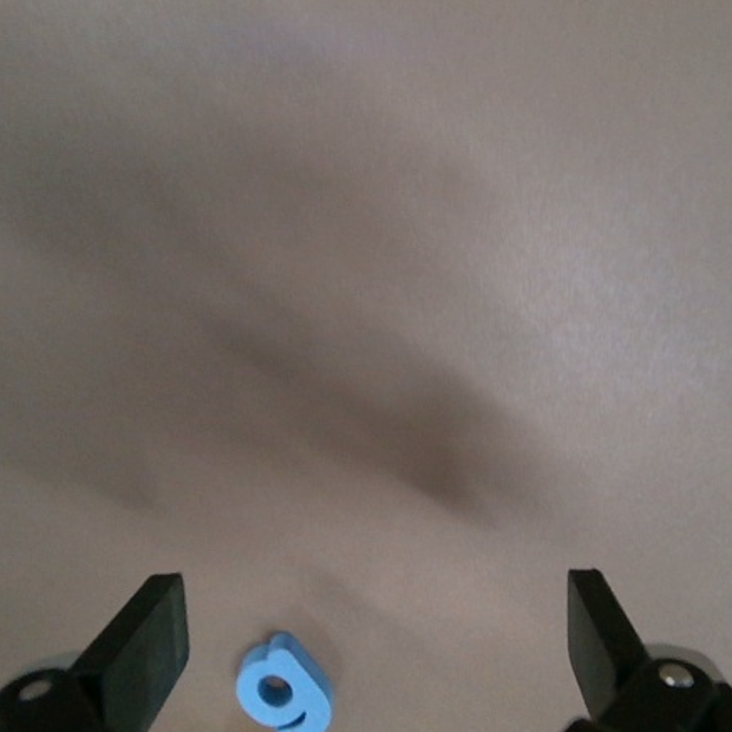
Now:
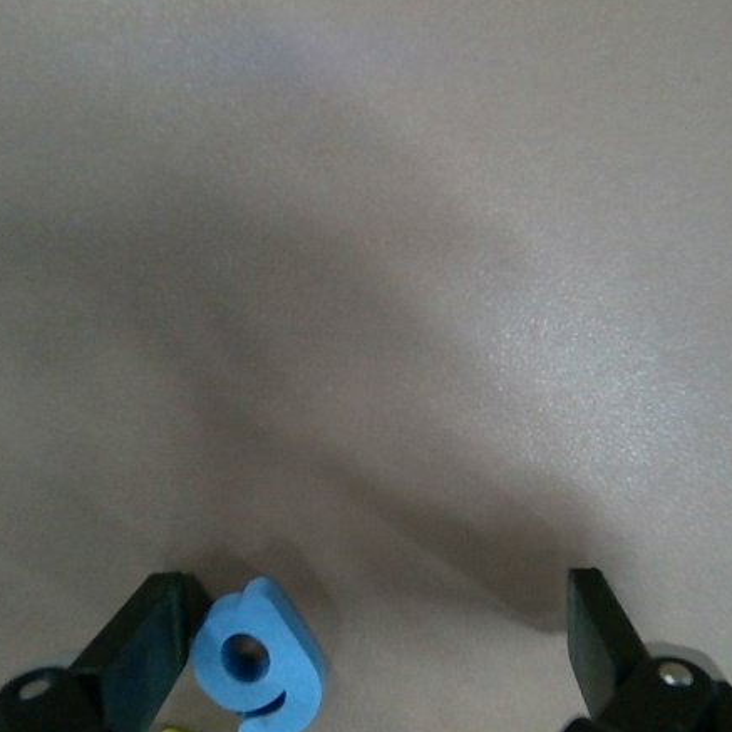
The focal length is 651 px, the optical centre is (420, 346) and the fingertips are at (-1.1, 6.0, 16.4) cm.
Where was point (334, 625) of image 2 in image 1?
[338, 663]
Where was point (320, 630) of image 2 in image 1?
[328, 667]
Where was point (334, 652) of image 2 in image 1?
[339, 681]
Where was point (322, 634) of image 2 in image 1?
[329, 669]
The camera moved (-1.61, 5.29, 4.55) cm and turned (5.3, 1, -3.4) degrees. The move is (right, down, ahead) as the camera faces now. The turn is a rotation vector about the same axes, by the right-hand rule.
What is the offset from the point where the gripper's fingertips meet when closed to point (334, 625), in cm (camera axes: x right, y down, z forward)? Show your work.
Same point in image 1: (338, 663)
Lens distortion: small
Corrected for the turn = (338, 663) rotated by (-5.3, -1, 3.4) degrees = (300, 736)
Parallax in y = 736 - 625 = 111 px
Pixels from centre = 736 - 346 = 390 px
Depth = (focal length × move down - pixels from centre × move ahead) / parallax = (651 × 5.29 - 390 × 4.55) / 111 = (3443.79 - 1774.5) / 111 = 1669.29 / 111 = 15.0 cm
Right of the camera = (x - centre x) × depth / focal length = (334 - 420) × 15.0 / 651 = -2.0 cm
Down from the camera = (y - centre y) × depth / focal length = (625 - 346) × 15.0 / 651 = 6.4 cm
Offset = (right, down, depth) - fingertips = (-2.0, 6.4, 15.0) - (-1.1, 6.0, 16.4) = (-0.9, 0.4, -1.4) cm
Would closing now pinch that exact spot? yes
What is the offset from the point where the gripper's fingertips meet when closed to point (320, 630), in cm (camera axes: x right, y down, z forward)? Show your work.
Same point in image 1: (328, 667)
Lens distortion: small
Corrected for the turn = (328, 667) rotated by (-5.3, -1, 3.4) degrees = (289, 740)
Parallax in y = 740 - 630 = 110 px
Pixels from centre = 740 - 346 = 394 px
Depth = (focal length × move down - pixels from centre × move ahead) / parallax = (651 × 5.29 - 394 × 4.55) / 110 = (3443.79 - 1792.7) / 110 = 1651.09 / 110 = 15.0 cm
Right of the camera = (x - centre x) × depth / focal length = (320 - 420) × 15.0 / 651 = -2.3 cm
Down from the camera = (y - centre y) × depth / focal length = (630 - 346) × 15.0 / 651 = 6.5 cm
Offset = (right, down, depth) - fingertips = (-2.3, 6.5, 15.0) - (-1.1, 6.0, 16.4) = (-1.2, 0.5, -1.4) cm
Would closing now pinch that exact spot? yes
